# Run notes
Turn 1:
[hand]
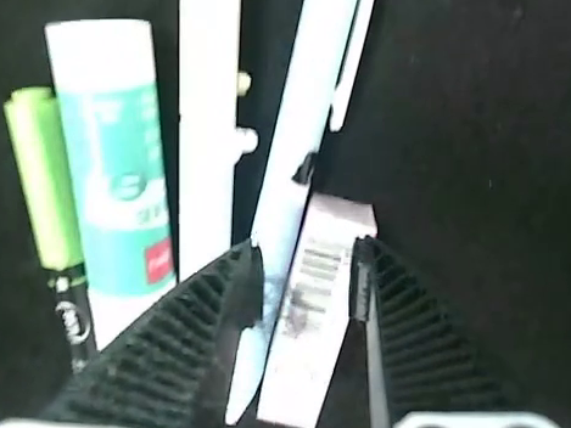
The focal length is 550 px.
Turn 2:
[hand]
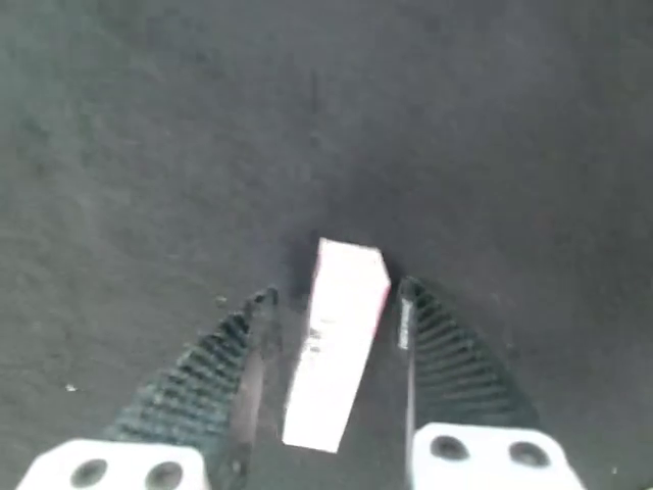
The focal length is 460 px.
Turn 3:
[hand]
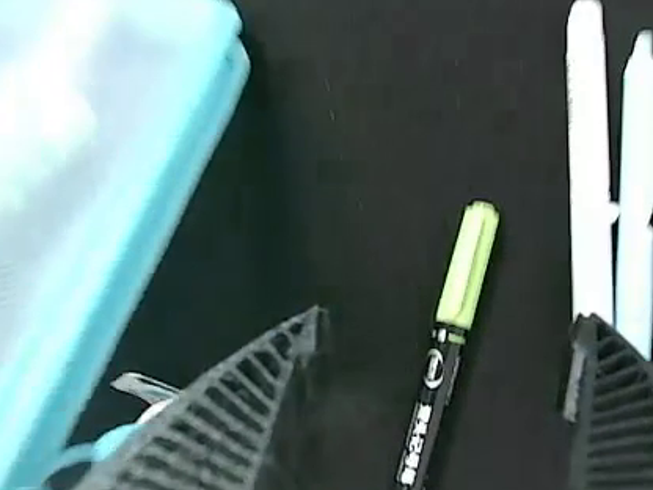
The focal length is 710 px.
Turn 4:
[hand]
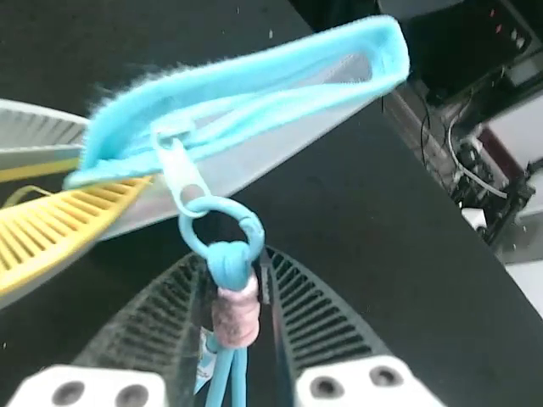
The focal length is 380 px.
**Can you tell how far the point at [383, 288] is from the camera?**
Approx. 36.9 centimetres.

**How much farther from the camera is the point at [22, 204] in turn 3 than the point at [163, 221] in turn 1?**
8.6 centimetres.

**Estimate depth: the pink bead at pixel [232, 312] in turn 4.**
Approx. 12.9 centimetres.

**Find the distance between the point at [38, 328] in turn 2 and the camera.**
Approx. 13.9 centimetres.

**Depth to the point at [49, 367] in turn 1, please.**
Approx. 16.5 centimetres.

